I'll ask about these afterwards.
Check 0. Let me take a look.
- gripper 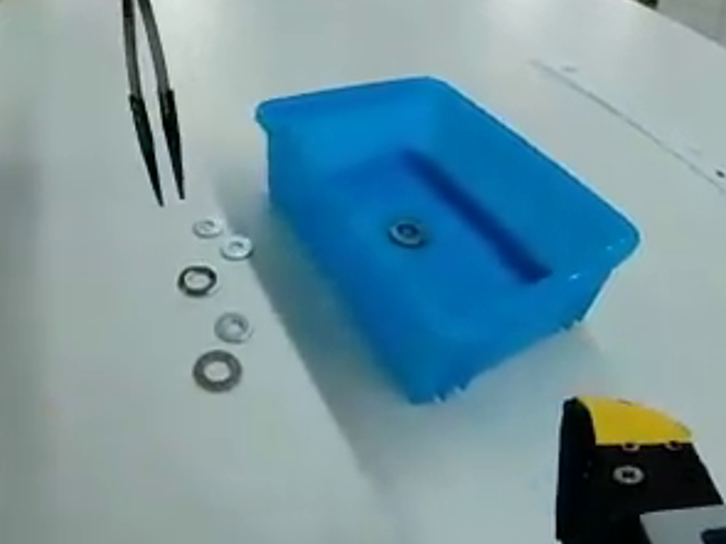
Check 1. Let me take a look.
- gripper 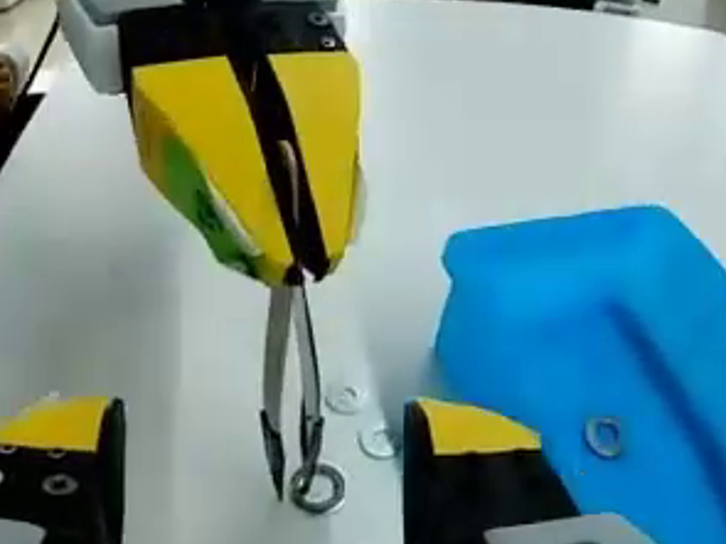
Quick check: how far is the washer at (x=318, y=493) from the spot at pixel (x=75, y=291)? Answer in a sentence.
It's about 5.5 in.

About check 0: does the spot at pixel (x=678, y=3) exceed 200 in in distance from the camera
nope

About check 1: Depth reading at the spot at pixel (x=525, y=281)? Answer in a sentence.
It's roughly 8.1 in from the lens.

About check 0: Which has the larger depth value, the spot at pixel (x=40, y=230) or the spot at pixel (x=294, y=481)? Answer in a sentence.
I'd go with the spot at pixel (x=40, y=230).

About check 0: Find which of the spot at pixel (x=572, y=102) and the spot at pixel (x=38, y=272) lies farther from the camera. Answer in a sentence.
The spot at pixel (x=572, y=102) is the farther one.

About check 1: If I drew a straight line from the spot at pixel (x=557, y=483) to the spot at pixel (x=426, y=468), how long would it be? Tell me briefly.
Straight line: 0.9 in.

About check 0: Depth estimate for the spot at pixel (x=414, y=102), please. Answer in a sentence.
It's 11.9 in away.

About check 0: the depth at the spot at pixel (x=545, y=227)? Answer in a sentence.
The depth is 10.1 in.

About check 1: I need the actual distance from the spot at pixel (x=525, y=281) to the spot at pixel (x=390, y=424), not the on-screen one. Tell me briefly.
Approximately 3.0 in.

